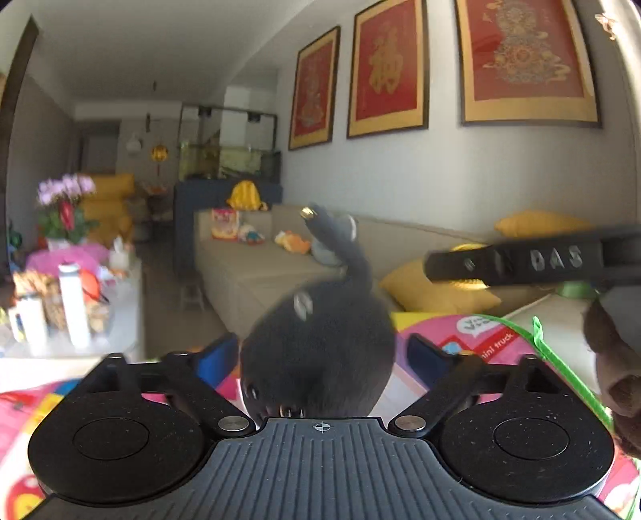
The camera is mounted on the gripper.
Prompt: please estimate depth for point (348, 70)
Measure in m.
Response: Approximately 1.78 m.

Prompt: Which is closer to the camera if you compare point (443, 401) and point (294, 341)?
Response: Point (443, 401).

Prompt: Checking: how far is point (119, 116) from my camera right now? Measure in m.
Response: Roughly 4.00 m.

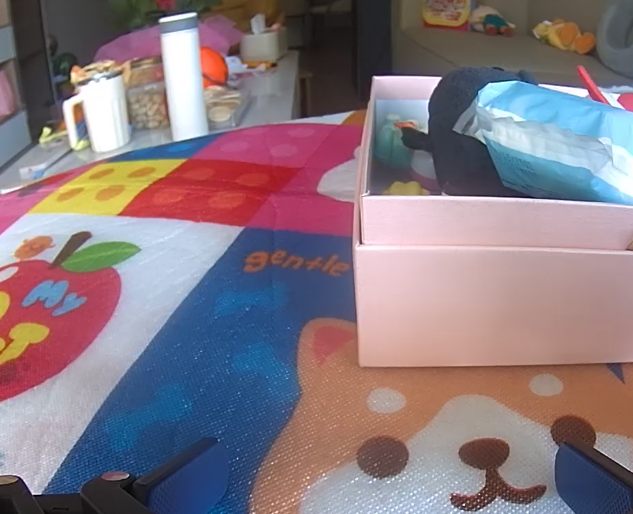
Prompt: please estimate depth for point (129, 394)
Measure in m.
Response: Approximately 0.18 m.

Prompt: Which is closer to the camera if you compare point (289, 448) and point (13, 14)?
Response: Point (289, 448).

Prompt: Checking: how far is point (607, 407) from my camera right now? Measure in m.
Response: Roughly 0.15 m.

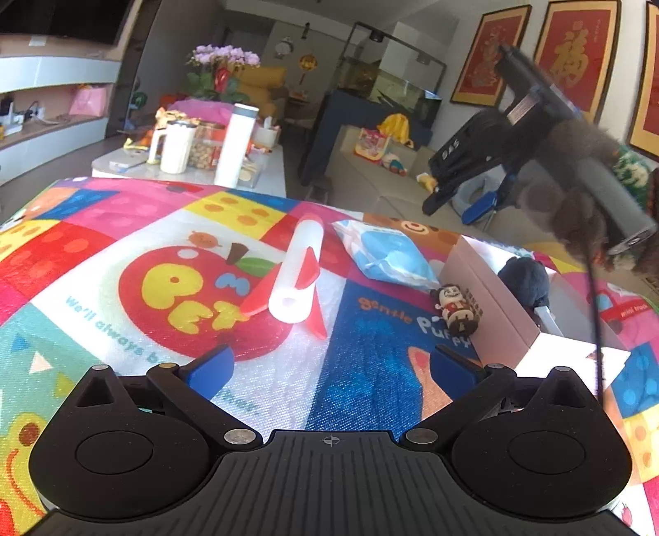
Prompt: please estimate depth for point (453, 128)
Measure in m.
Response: Approximately 2.18 m.

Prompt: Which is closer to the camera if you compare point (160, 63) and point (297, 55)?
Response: Point (160, 63).

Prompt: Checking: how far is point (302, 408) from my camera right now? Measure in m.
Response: Roughly 0.15 m.

